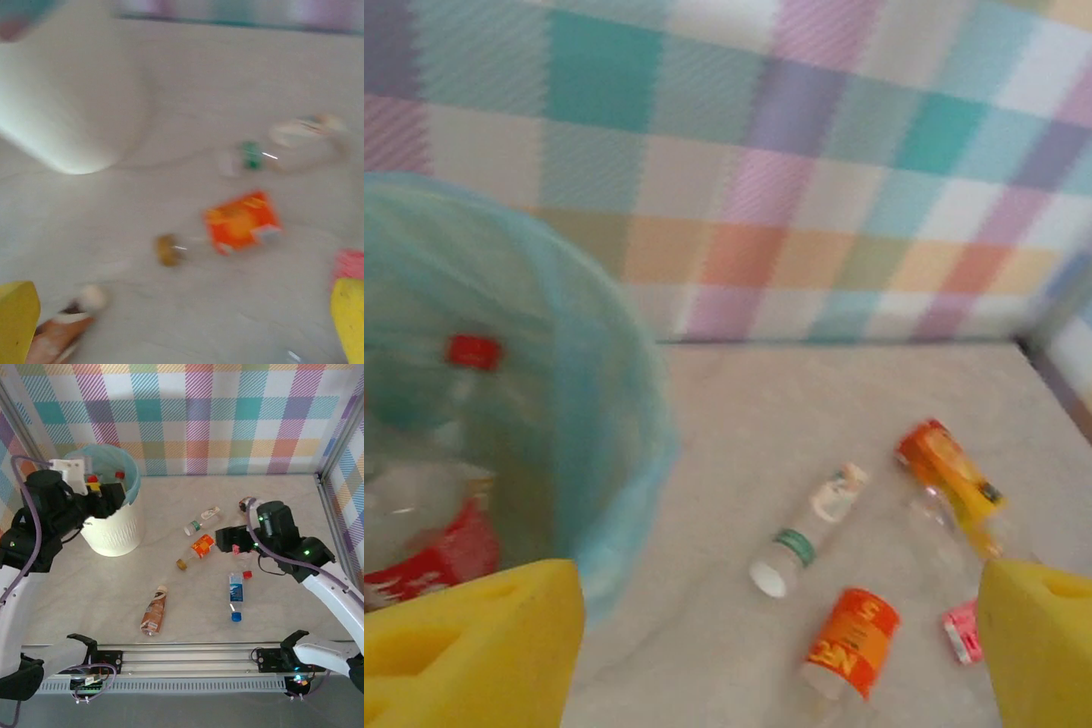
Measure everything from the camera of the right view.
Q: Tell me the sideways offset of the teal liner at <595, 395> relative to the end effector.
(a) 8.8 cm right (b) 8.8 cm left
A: (b)
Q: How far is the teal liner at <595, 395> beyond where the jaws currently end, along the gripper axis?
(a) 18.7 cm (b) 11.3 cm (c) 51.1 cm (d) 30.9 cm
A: (a)
